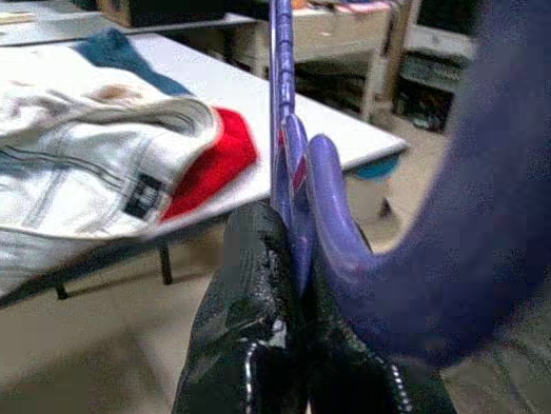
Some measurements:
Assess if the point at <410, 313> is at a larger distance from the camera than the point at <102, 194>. no
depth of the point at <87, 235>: roughly 27.3 centimetres
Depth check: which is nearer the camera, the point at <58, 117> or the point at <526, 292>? the point at <526, 292>
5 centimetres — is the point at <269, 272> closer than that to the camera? no
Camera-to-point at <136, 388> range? roughly 95.6 centimetres
